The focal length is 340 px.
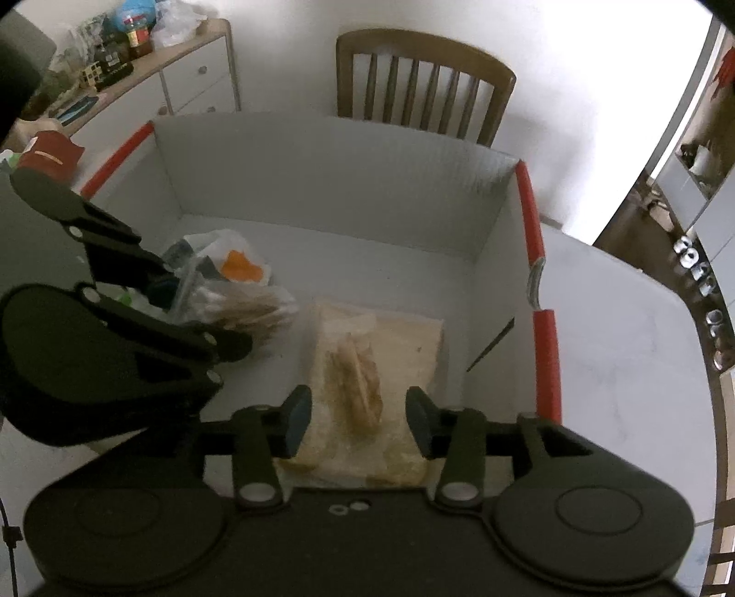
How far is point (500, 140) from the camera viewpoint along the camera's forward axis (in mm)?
836

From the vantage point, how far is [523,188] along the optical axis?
0.173 metres

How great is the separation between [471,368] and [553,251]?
170 millimetres

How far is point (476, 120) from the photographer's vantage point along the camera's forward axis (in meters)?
0.745

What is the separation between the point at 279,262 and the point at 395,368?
5.08 inches

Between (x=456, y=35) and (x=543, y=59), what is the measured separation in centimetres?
22.8

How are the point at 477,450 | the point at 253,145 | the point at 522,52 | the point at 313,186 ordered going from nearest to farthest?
the point at 477,450, the point at 253,145, the point at 313,186, the point at 522,52

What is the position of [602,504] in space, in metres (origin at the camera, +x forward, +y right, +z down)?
(0.043, 0.044, 0.035)

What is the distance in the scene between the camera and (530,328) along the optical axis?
13.6 cm

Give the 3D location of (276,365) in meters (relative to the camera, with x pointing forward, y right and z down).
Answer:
(0.219, -0.054, 0.034)

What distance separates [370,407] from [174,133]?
24.0 centimetres

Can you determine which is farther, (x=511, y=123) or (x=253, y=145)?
(x=511, y=123)

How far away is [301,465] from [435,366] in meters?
0.097

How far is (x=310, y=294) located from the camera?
249mm

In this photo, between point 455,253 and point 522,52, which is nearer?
point 455,253

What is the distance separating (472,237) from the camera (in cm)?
24.7

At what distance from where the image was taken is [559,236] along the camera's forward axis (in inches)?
11.90

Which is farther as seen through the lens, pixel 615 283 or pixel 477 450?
pixel 615 283

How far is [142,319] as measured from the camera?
0.101 meters

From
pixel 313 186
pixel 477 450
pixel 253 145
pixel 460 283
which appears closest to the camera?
pixel 477 450

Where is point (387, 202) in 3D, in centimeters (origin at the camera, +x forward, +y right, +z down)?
(23.9, 2.0, -8.0)

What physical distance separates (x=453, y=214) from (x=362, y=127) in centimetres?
9.0

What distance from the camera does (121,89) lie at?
1.498ft
